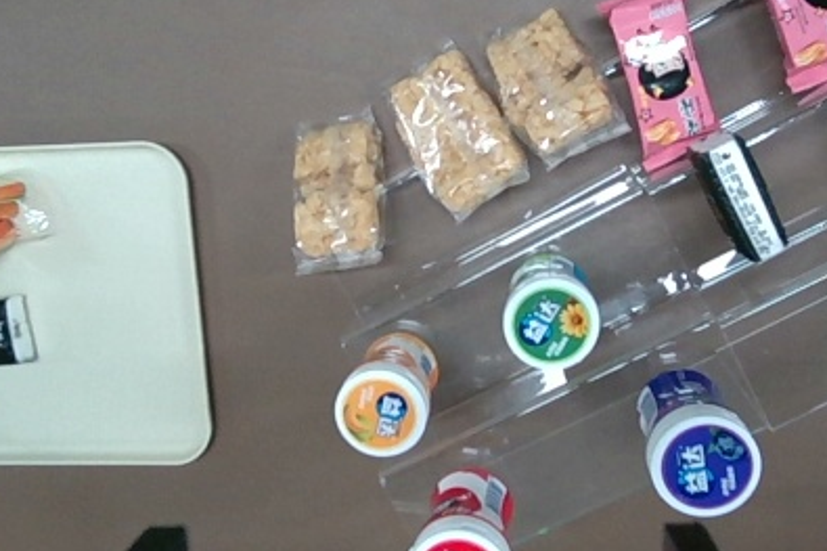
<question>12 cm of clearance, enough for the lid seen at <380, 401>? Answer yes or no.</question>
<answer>Yes.</answer>
